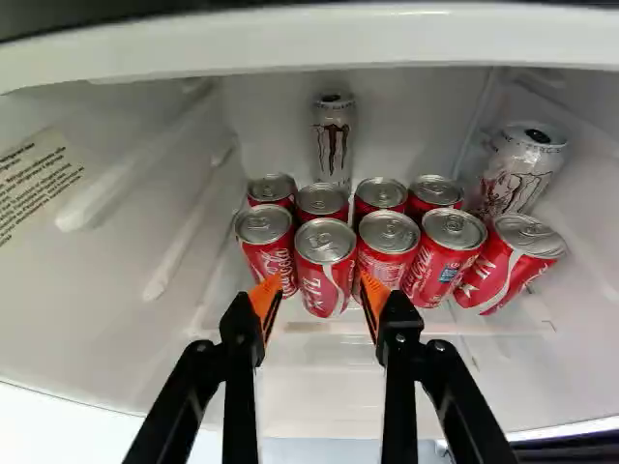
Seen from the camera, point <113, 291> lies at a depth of 16.5 cm.
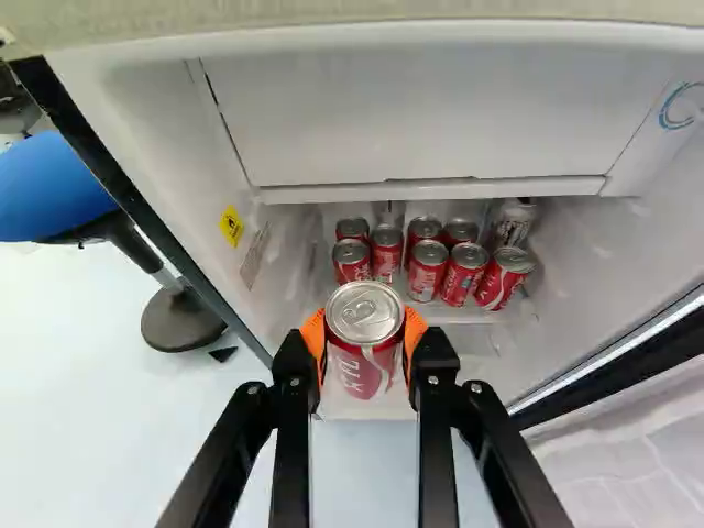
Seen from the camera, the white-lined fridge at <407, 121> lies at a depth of 19.8 cm.
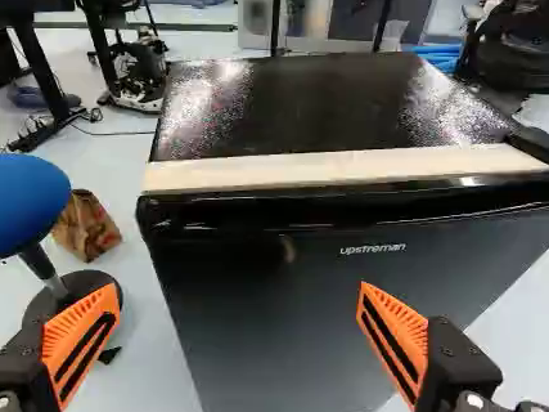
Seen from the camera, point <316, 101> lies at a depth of 43.8 cm.
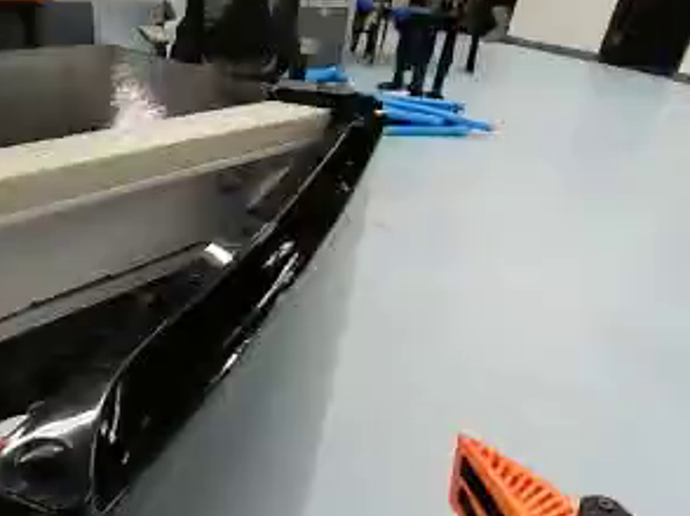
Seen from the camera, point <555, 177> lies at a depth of 328.5 cm.
